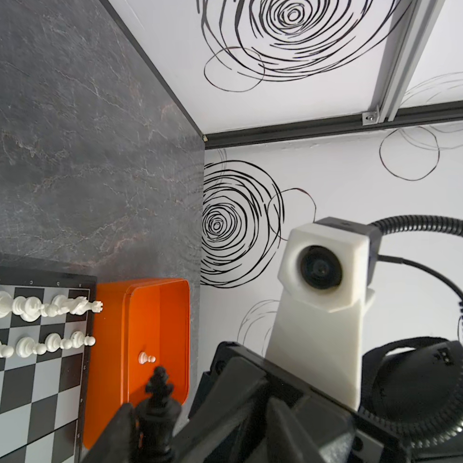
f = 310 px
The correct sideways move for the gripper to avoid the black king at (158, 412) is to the right.
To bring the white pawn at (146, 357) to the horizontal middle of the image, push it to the right.
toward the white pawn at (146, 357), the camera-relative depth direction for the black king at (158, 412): farther
